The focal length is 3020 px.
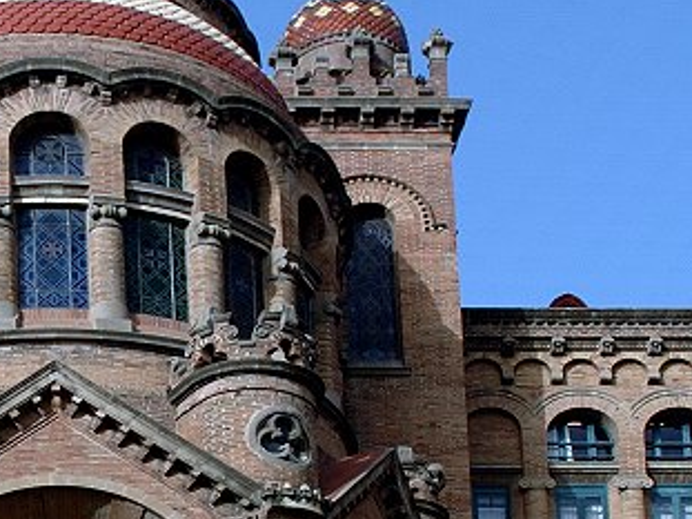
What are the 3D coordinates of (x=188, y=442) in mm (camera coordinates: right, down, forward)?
(-1918, 2220, 36641)

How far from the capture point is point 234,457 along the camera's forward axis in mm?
36742

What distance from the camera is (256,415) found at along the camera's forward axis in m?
37.0

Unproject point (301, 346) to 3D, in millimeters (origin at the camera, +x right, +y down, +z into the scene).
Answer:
(-557, 1088, 37864)

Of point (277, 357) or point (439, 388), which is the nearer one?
point (277, 357)

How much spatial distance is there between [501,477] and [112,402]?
45.8 ft

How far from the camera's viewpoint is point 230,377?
37445 mm

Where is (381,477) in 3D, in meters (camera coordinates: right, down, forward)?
(0.45, 2.78, 38.56)

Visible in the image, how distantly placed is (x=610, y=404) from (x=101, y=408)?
49.9 feet

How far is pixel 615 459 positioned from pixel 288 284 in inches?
372

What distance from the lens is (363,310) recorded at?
48685mm

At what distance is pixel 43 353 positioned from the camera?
128ft

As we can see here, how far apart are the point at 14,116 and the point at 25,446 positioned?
6.05 m

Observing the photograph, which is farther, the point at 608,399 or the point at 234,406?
the point at 608,399

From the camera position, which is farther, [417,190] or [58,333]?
[417,190]

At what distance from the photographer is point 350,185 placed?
49.7 m

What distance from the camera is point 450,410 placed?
48.1 metres

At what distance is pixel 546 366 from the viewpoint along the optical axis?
4977 cm

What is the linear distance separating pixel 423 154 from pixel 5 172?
11346 mm

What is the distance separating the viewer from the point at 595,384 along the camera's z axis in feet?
163

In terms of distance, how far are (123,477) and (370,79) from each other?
15802 millimetres
